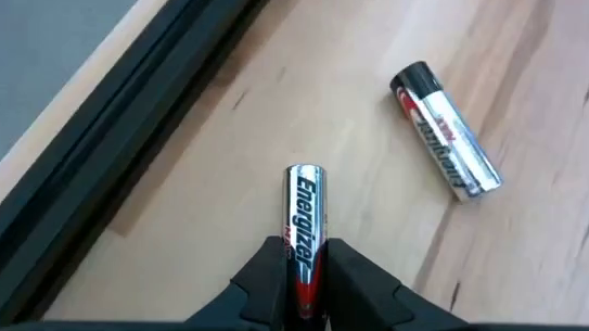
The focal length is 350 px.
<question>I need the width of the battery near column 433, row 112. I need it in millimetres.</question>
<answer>13 millimetres</answer>
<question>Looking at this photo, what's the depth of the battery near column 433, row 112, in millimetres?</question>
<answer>107 millimetres</answer>
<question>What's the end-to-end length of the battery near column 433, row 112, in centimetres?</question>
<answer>4.5 centimetres</answer>
